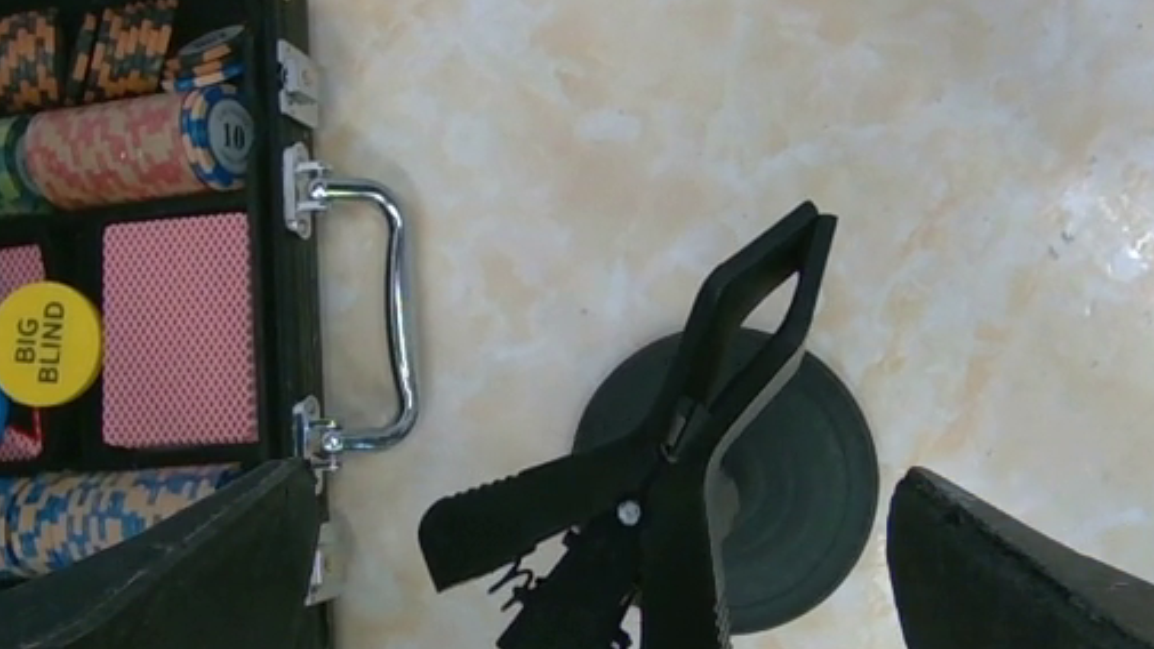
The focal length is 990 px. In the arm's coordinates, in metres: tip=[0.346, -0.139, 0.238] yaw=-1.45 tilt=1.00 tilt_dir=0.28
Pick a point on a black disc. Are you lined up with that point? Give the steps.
Black disc: pixel (794, 478)
Going straight down, the gripper lands at: (591, 493)
Error right in the picture ≈ 0.023 m
Error up in the picture ≈ 0.003 m
Picture right, in the arm's axes = (cos(yaw), sin(yaw)) = (cos(-1.45), sin(-1.45)) = (0.121, -0.993)
Picture up, in the arm's axes = (-sin(yaw), cos(yaw)) = (0.993, 0.121)
Move = error right × picture right + error up × picture up = 0.023 × (0.121, -0.993) + 0.003 × (0.993, 0.121) = (0.006, -0.022) m
New position = tip + move = (0.346, -0.139) + (0.006, -0.022) = (0.352, -0.161) m
Distance to move = √(0.006² + (-0.022)²) = 0.023 m
Lined up (within 0.02 m)? 0.023 ≥ 0.02, so no
